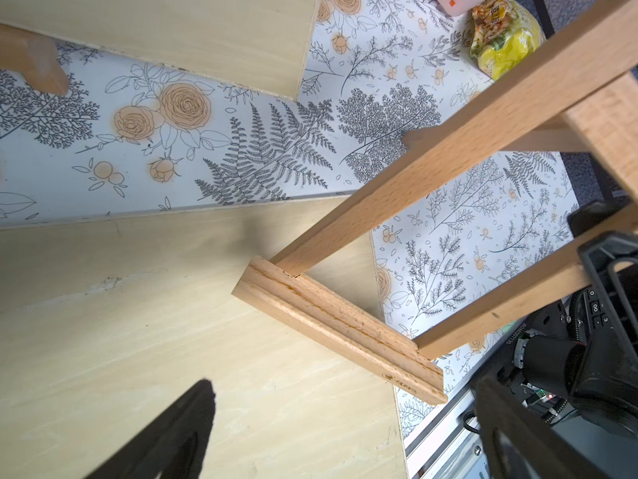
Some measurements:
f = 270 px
Q: Compute the norm of the vector from the spot at pixel x=126, y=188 to the spot at pixel x=42, y=370. Report lengths in inches.
A: 5.1 inches.
Q: Compute the norm of the vector from the spot at pixel x=285, y=41 to the spot at pixel x=619, y=242. Report lengths in inches.
A: 8.4 inches.
Q: Compute the norm of the vector from the spot at pixel x=350, y=20 to the spot at pixel x=221, y=68. Report lengths in inches.
A: 7.5 inches.
Q: What's the depth to the spot at pixel x=145, y=412 (inches)?
A: 8.5 inches.
Q: What is the depth value of the spot at pixel x=221, y=68 (inches)?
A: 7.8 inches.
Q: Find out if the spot at pixel x=42, y=370 is farther than 4 inches from the camera
A: Yes.
